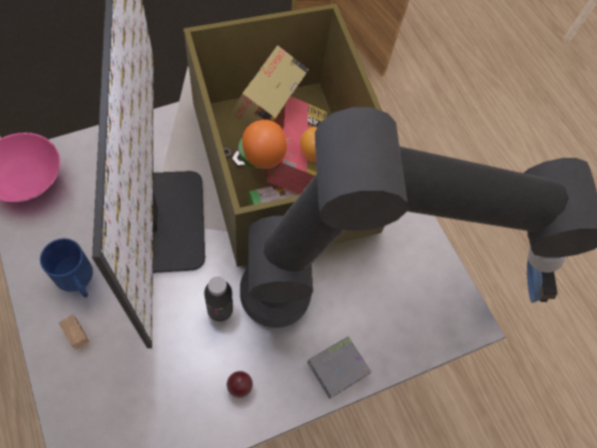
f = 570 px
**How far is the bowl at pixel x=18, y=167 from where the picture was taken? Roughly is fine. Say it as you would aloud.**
one hundred fifteen centimetres

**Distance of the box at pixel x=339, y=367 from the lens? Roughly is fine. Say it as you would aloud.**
one hundred centimetres

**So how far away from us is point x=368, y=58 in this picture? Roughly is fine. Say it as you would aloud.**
two hundred seventeen centimetres

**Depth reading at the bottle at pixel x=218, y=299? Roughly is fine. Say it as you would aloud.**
ninety-six centimetres

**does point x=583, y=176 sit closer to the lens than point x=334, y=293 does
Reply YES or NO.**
YES

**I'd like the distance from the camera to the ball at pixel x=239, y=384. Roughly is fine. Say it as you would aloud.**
ninety-six centimetres

